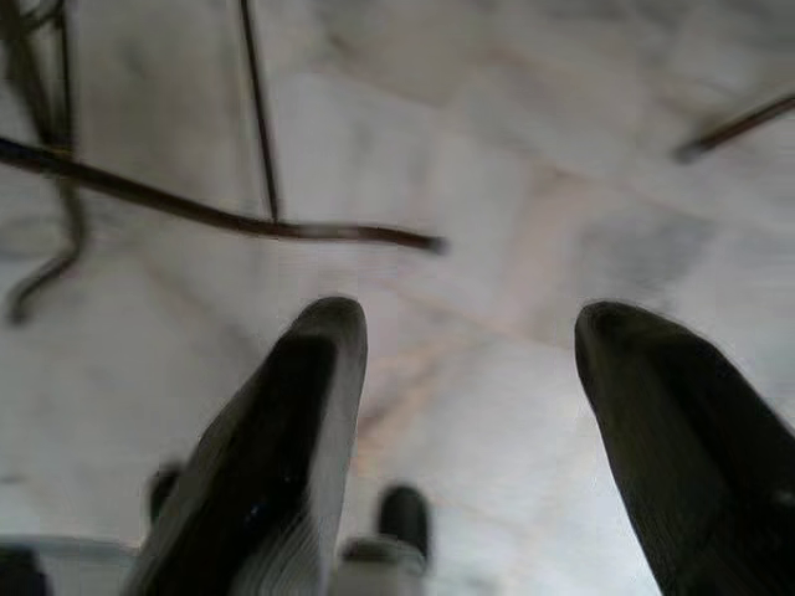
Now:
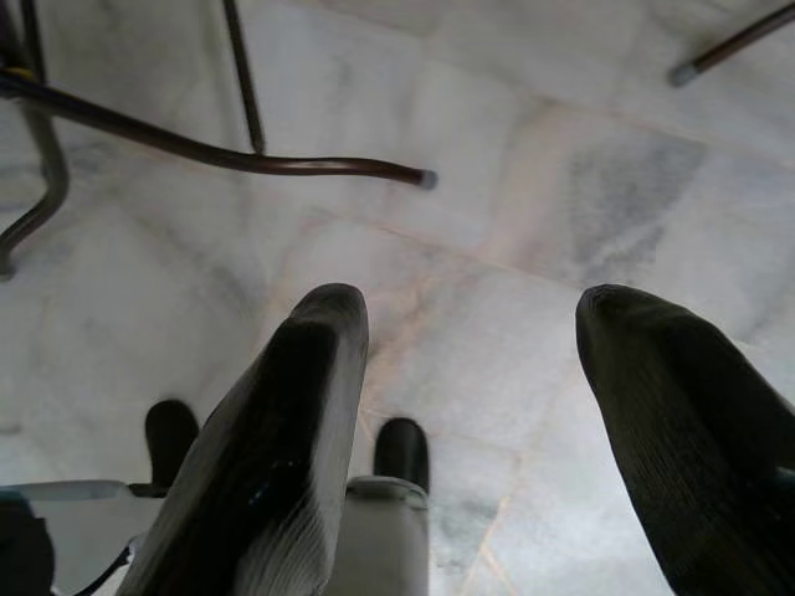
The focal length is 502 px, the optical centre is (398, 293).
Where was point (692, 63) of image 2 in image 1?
[699, 142]
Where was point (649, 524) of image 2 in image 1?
on the gripper
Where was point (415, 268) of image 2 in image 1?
[425, 333]
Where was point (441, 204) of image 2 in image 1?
[452, 270]
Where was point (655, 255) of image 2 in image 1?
hidden
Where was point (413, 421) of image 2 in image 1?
[416, 490]
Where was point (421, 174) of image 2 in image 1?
[434, 240]
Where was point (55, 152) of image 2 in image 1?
[81, 215]
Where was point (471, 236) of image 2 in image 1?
[481, 303]
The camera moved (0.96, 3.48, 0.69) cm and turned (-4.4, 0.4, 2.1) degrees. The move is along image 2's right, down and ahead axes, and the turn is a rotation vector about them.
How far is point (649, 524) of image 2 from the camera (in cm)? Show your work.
In image 1: it moves with the camera, so can't triangulate
Depth ≈ 7.4 cm
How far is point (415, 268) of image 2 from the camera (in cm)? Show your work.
In image 1: (425, 333)
Lens distortion: small
With the camera's turn undone = (425, 333) rotated by (4.4, -0.4, -2.1) degrees = (422, 293)
Disparity in y = 293 - 268 = 25 px
Pixels from centre = 293 - 293 = 0 px
Depth = (focal length · move down - pixels from centre · move ahead) / disparity = (502 · 3.48 - 0 · 0.69) / 25 = (1746.96 - 0) / 25 = 1746.96 / 25 = 69.9 cm
